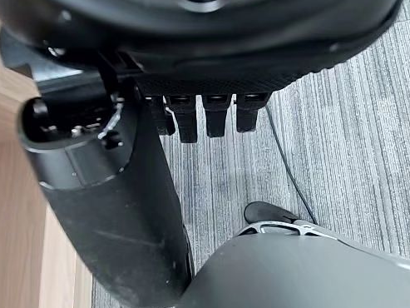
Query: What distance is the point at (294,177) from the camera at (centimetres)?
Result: 59.9
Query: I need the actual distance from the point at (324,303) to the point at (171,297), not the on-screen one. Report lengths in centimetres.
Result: 5.8
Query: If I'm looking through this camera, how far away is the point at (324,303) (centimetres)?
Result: 9.6
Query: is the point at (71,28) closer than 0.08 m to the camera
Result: Yes
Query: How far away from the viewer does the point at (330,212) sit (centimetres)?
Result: 57.0
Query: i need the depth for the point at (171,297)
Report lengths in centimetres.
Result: 9.3
